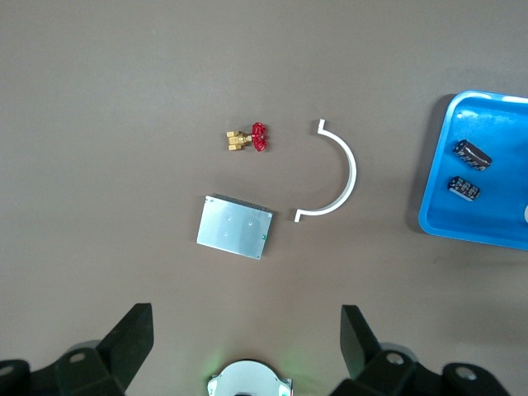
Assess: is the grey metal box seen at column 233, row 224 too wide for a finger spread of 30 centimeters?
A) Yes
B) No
B) No
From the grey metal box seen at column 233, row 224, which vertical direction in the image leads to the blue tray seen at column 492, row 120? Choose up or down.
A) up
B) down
A) up
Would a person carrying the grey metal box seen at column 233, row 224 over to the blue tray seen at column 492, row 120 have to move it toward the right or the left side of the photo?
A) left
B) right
B) right
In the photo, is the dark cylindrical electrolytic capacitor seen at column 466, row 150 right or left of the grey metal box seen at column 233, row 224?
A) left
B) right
B) right
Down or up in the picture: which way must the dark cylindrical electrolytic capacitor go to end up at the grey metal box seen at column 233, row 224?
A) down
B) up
A) down
